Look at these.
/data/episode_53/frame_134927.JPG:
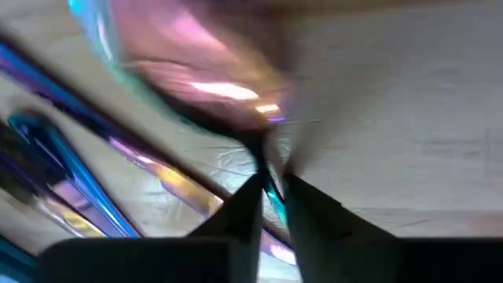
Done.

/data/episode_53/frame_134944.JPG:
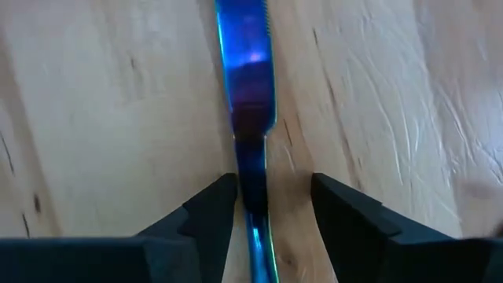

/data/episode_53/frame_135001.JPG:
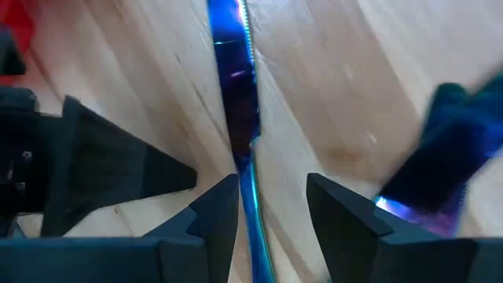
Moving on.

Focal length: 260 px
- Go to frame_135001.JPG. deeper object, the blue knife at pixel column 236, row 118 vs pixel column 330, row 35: The blue knife at pixel column 236, row 118
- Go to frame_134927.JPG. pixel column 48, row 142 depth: 112 millimetres
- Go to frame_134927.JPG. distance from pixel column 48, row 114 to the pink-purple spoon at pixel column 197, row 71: 70 millimetres
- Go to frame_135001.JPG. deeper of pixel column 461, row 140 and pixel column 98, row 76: Pixel column 98, row 76
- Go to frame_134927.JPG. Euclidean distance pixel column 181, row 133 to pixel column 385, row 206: 82 millimetres
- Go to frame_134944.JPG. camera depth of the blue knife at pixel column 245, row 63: 90 millimetres
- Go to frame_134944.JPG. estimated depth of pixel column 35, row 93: 91 millimetres
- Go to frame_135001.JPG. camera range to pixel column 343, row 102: 105 millimetres
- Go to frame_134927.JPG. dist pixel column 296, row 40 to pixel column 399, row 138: 44 millimetres
